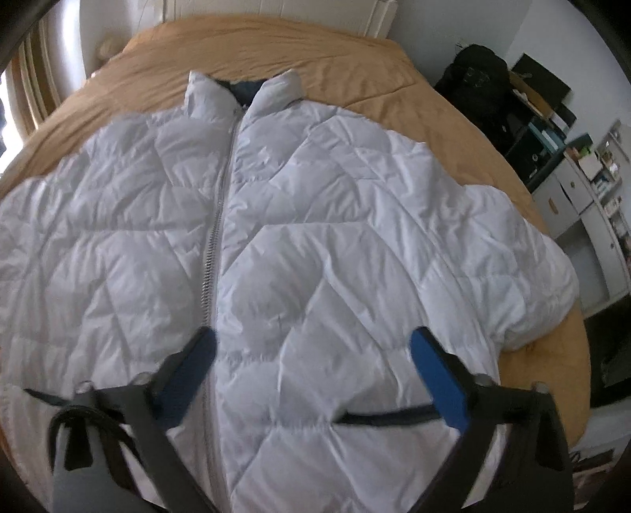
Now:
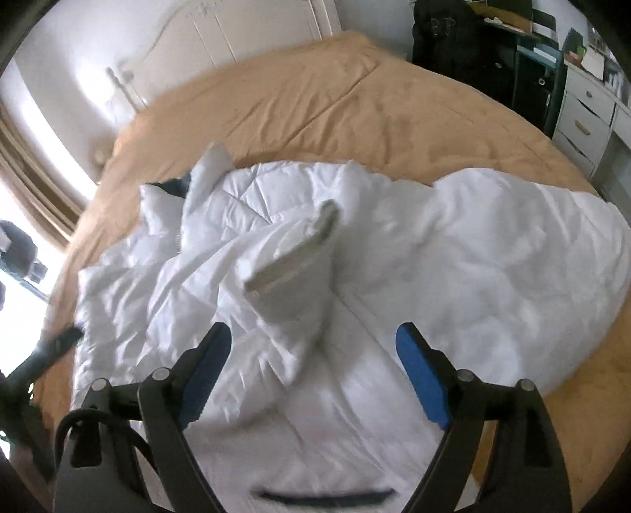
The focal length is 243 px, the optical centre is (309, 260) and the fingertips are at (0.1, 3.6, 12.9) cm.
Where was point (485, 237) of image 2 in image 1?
[498, 231]
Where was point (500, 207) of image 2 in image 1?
[507, 218]
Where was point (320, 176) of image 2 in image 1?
[401, 140]
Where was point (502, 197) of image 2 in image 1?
[509, 213]
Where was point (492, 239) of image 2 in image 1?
[501, 234]
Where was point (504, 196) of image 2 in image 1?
[510, 213]
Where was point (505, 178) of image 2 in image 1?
[511, 203]
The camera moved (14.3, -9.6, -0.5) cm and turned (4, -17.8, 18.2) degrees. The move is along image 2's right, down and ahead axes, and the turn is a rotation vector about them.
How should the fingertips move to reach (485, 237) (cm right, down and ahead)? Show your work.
Match in image 1: (498, 231)
Lens distortion: too large to triangulate
Estimated depth: about 17.2 cm
Right of the camera: about 15.6 cm
Down from the camera: about -2.0 cm
Offset = (right, down, depth) - fingertips = (15.6, -2.0, 17.2) - (0.1, 3.6, 12.9) = (15.5, -5.6, 4.3) cm
Is that point where the fingertips would close? no
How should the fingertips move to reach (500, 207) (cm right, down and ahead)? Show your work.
Match in image 1: (507, 218)
Lens distortion: too large to triangulate
Estimated depth: about 17.5 cm
Right of the camera: about 18.3 cm
Down from the camera: about -5.1 cm
Offset = (right, down, depth) - fingertips = (18.3, -5.1, 17.5) - (0.1, 3.6, 12.9) = (18.2, -8.7, 4.6) cm
Is that point where the fingertips would close? no
